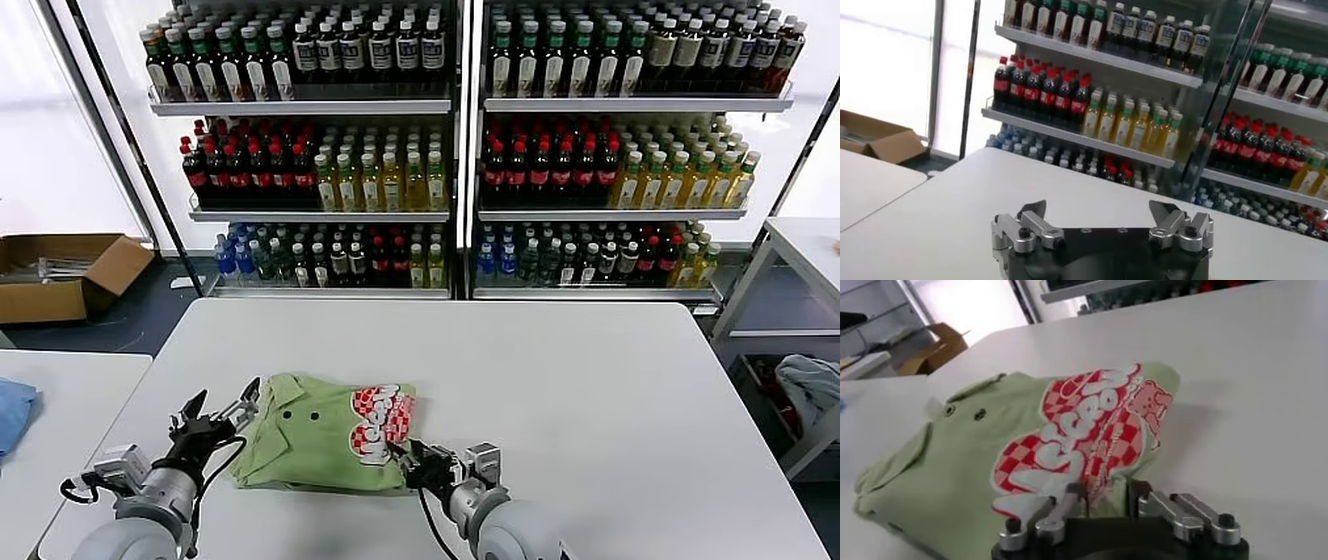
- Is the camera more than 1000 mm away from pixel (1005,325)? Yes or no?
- Yes
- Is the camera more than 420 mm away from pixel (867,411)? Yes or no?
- Yes
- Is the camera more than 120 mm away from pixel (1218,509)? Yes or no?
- Yes
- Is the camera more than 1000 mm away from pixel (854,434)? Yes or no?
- No
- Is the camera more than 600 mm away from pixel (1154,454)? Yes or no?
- No
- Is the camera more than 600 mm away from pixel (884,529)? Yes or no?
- No
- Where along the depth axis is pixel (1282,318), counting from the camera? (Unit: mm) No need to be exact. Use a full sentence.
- Looking through the camera, pixel (1282,318) is about 327 mm away.
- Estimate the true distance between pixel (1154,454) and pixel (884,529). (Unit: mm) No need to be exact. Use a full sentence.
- The real-world distance between pixel (1154,454) and pixel (884,529) is approximately 258 mm.
